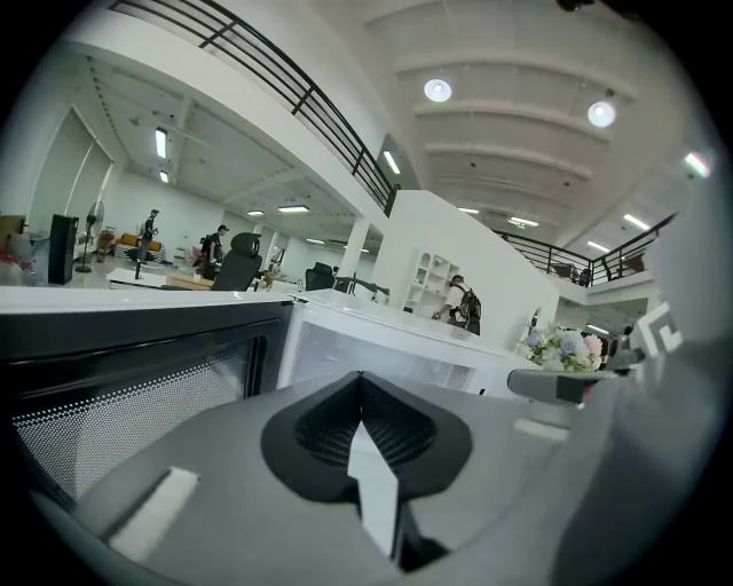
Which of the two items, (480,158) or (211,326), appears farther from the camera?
(480,158)

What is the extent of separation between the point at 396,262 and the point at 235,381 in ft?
11.417

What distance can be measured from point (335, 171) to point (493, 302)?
3.689m

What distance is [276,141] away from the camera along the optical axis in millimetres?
1495

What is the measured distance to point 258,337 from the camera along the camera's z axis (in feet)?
0.561

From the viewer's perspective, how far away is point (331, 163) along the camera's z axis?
215.7 centimetres

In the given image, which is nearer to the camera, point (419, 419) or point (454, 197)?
point (419, 419)

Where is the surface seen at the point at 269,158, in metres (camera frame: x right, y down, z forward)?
(-1.327, -1.917, 1.933)

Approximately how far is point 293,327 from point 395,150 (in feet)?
15.979

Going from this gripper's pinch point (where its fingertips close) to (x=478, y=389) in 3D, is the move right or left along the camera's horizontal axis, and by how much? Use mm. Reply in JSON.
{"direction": "right", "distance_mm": 176}

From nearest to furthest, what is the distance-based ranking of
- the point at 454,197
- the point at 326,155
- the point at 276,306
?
the point at 276,306 → the point at 326,155 → the point at 454,197

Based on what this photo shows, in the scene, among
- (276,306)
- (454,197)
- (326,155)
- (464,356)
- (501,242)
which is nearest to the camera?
(276,306)

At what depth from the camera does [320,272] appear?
2409mm

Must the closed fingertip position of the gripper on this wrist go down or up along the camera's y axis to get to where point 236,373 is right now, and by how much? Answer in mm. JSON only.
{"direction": "down", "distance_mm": 36}

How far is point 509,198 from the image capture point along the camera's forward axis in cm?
386.2

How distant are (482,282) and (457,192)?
119.49 inches

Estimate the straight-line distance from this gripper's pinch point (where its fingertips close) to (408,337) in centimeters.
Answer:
12.4

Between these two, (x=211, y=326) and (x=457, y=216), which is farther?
(x=457, y=216)

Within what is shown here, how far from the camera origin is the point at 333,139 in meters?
2.204

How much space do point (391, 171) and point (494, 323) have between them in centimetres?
414.2

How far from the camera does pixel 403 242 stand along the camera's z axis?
11.417 ft

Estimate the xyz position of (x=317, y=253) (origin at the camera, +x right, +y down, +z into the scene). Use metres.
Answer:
(-1.424, -1.236, 5.324)

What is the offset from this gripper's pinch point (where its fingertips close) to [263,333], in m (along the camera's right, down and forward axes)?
(-0.113, -0.009, 0.058)

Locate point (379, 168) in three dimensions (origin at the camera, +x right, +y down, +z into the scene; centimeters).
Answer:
(36.3, -266.6, 326.0)

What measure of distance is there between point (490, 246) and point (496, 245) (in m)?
0.145

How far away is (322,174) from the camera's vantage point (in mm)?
2132

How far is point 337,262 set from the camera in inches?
207.32
